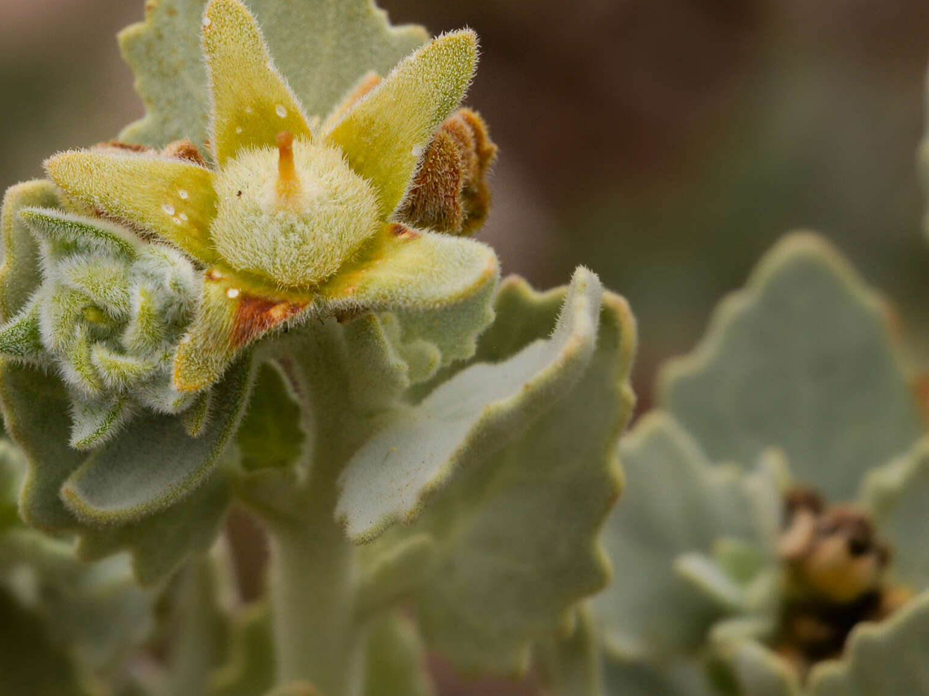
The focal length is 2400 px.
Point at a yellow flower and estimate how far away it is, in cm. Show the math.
Pixel: (292, 194)
Opposite edges: (72, 197), (415, 171)
Apparent size = sqrt((415 - 72)**2 + (197 - 171)**2) = 344 px
Actual size ~ 1.6 cm
Distance = focal length * actual size / apparent size = 2400 * 1.6 / 344 = 11.2 cm
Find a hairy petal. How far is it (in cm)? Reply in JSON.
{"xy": [143, 192], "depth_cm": 11.2}
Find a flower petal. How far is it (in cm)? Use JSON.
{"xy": [404, 114], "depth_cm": 11.3}
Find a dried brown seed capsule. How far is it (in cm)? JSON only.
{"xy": [829, 577], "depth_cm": 14.7}
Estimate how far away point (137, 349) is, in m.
0.111
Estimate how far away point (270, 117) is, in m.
0.115
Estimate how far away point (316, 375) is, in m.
0.117
